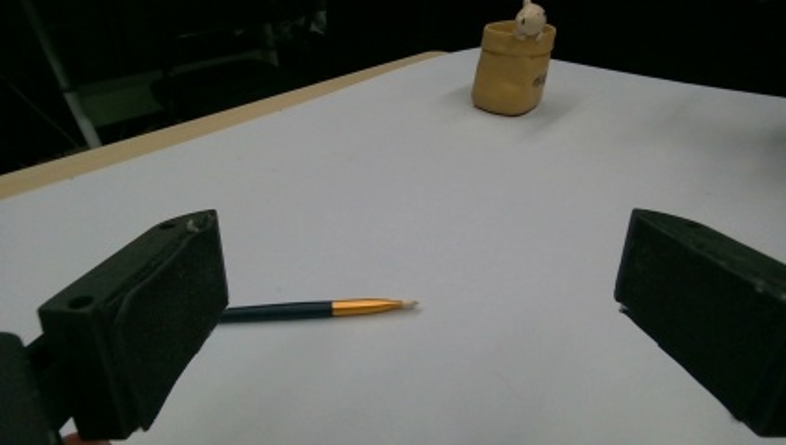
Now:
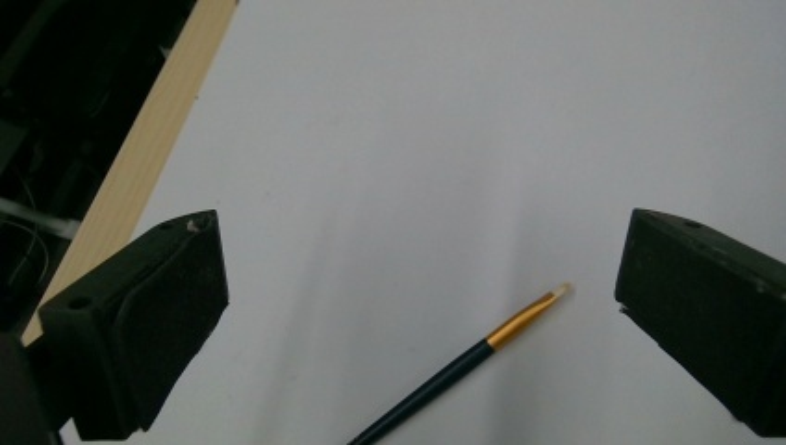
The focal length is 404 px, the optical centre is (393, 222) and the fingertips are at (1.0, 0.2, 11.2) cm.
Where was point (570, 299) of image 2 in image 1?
[414, 313]
